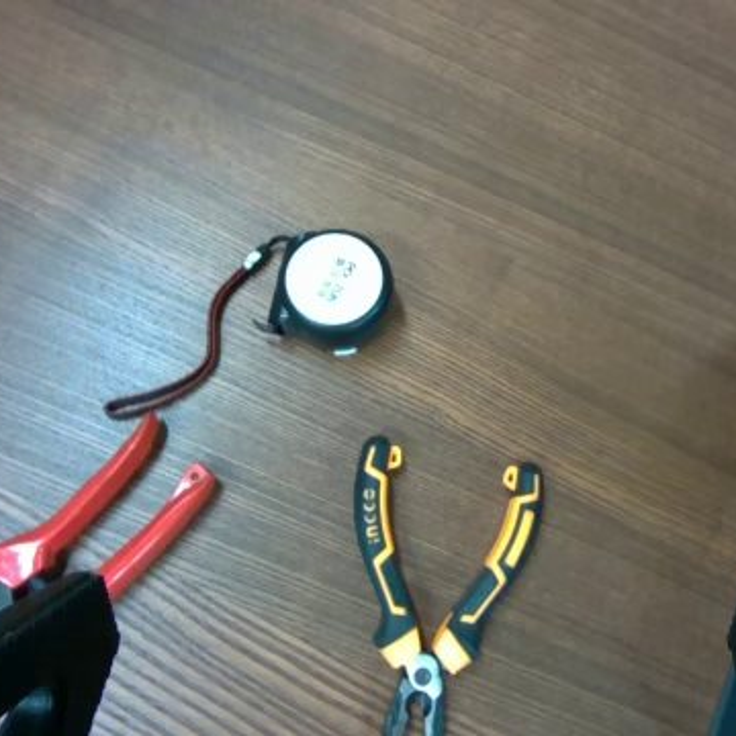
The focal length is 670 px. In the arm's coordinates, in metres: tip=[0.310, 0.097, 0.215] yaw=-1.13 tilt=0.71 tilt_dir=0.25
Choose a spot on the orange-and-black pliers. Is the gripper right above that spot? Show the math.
Orange-and-black pliers: at (397, 636)
Spot straight below the gripper: (348, 553)
Error right in the picture ~ 0.021 m
Error up in the picture ~ -0.034 m
Picture right, in the arm's axes = (cos(yaw), sin(yaw)) = (cos(-1.13), sin(-1.13)) = (0.427, -0.904)
Picture up, in the arm's axes = (-sin(yaw), cos(yaw)) = (0.904, 0.427)
Move = error right * picture right + error up * picture up = 0.021 * (0.427, -0.904) + (-0.034) * (0.904, 0.427) = (-0.022, -0.034) m
New position = tip + move = (0.310, 0.097) + (-0.022, -0.034) = (0.288, 0.063) m
Length of the move = sqrt((-0.022)**2 + (-0.034)**2) = 0.040 m
Lined up (within 0.02 m)? 0.040 >= 0.02, so no
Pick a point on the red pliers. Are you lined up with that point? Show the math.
Red pliers: at (21, 565)
Spot straight below the gripper: (348, 553)
Error right in the picture ~ -0.139 m
Error up in the picture ~ -0.005 m
Picture right, in the arm's axes = (cos(yaw), sin(yaw)) = (cos(-1.13), sin(-1.13)) = (0.427, -0.904)
Picture up, in the arm's axes = (-sin(yaw), cos(yaw)) = (0.904, 0.427)
Move = error right * picture right + error up * picture up = -0.139 * (0.427, -0.904) + (-0.005) * (0.904, 0.427) = (-0.064, 0.124) m
New position = tip + move = (0.310, 0.097) + (-0.064, 0.124) = (0.246, 0.221) m
Length of the move = sqrt((-0.064)**2 + 0.124**2) = 0.140 m
Lined up (within 0.02 m)? 0.140 >= 0.02, so no
